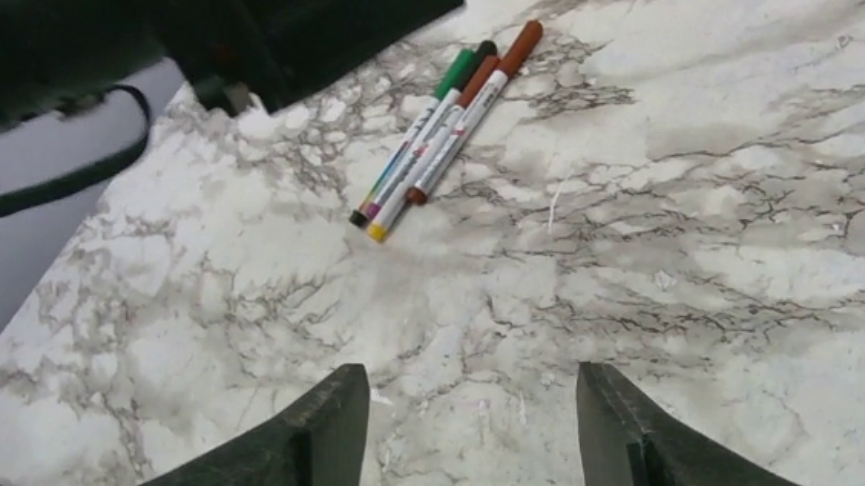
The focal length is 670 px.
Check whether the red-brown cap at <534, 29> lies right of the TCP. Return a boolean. true
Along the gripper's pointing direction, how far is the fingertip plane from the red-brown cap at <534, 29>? 32 cm
